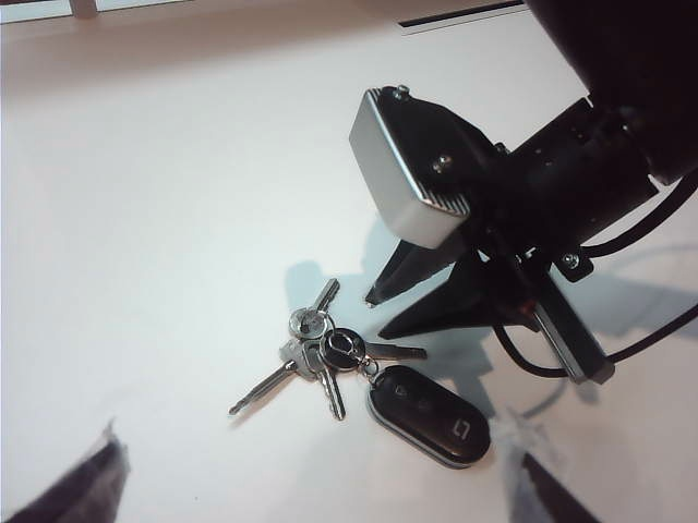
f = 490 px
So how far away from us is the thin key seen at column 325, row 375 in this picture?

roughly 28.2 centimetres

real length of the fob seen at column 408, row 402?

roughly 6.9 centimetres

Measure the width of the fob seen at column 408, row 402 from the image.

roughly 3.5 centimetres

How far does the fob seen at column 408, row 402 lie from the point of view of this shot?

roughly 26.9 centimetres

